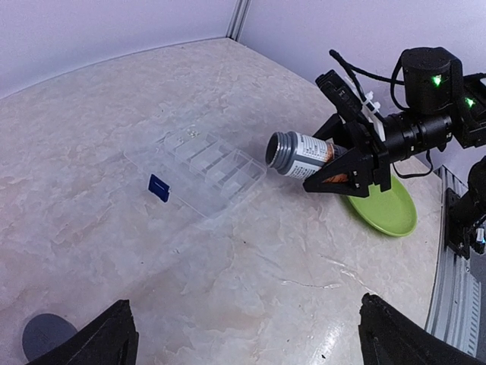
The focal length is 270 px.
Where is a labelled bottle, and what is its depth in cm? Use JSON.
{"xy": [298, 155], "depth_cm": 29.0}
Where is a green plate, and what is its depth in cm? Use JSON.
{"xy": [390, 211], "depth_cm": 38.2}
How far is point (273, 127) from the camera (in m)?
0.446
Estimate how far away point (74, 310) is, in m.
0.182
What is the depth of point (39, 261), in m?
0.196
